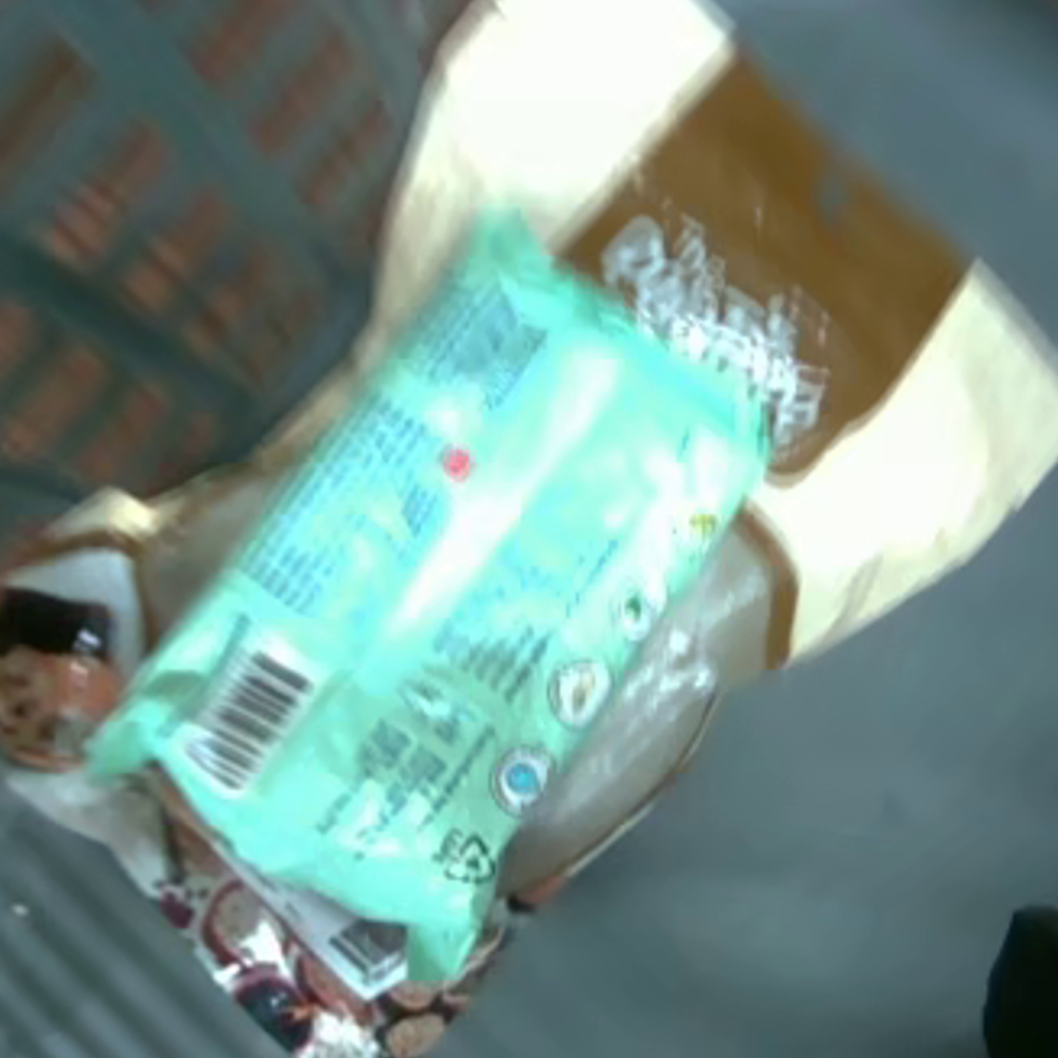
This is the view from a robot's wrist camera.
Side to side, the width of the pale green packet is about 69 millimetres.
Measured end to end, the pale green packet is approximately 122 millimetres.
As the crow flies, the pale green packet near <373, 690> to the barcode near <263, 694> is 20 millimetres.
